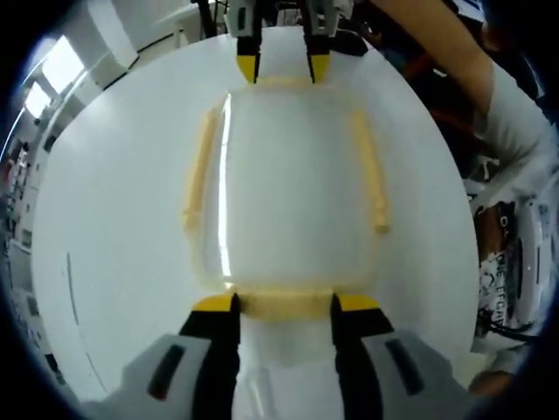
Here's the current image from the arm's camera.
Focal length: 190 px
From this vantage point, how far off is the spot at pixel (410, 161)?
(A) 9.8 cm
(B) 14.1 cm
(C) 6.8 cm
(B)
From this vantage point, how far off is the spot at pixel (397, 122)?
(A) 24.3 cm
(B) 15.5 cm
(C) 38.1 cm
(B)
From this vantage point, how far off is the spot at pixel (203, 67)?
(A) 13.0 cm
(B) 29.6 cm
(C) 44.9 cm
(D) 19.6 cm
(D)
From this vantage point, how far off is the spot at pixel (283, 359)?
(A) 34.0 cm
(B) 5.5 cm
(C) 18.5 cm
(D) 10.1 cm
(D)
